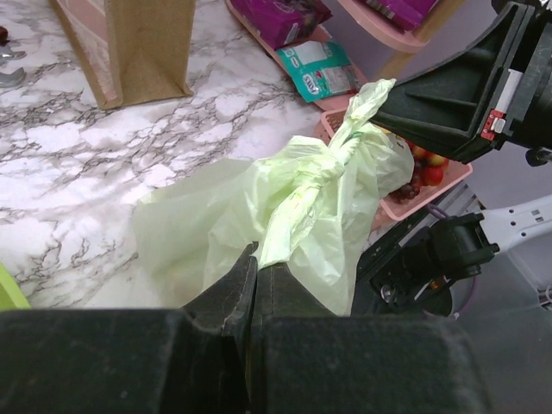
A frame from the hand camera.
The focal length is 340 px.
Depth comparison between the surface at (x=397, y=201) and the surface at (x=365, y=38): which is farther?
The surface at (x=365, y=38).
Find the distance between the surface at (x=503, y=396) and the camera.
Around 55.3 centimetres.
Give me the direct distance from the surface at (x=444, y=68) to the surface at (x=365, y=38).
Around 61.7 centimetres.
How far away from the viewer does the surface at (x=106, y=15) sit?
Around 36.7 centimetres.
Between the surface at (x=106, y=15) and the surface at (x=503, y=396), how far is it?
Around 78.7 centimetres.
Looking at this photo, what's the depth of the surface at (x=444, y=68)?
Around 23.9 centimetres.
